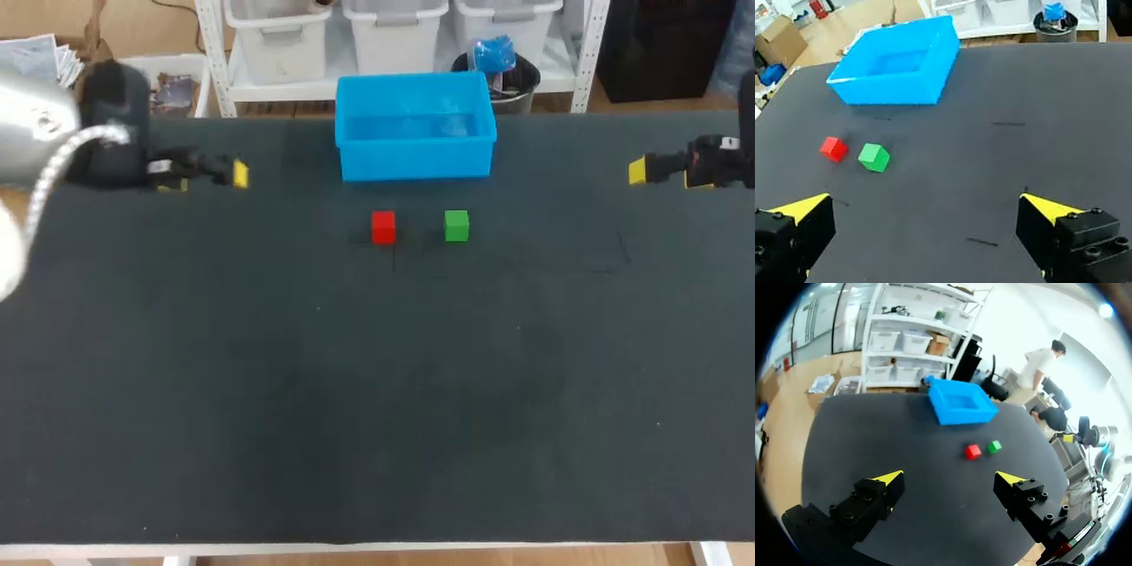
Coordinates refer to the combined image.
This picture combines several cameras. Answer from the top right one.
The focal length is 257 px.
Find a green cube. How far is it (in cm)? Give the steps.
Location: (876, 157)
Edge pixels: (862, 151), (888, 164)
Size in the image = sqrt((888 - 862)^2 + (164 - 151)^2) = 29 px
Actual size: about 4.2 cm
Depth = focal length * actual size / size in the image = 257 * 4.2 / 29 = 37.2 cm
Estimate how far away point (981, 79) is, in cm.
41.7
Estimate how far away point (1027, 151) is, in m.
0.298
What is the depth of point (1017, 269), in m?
0.209
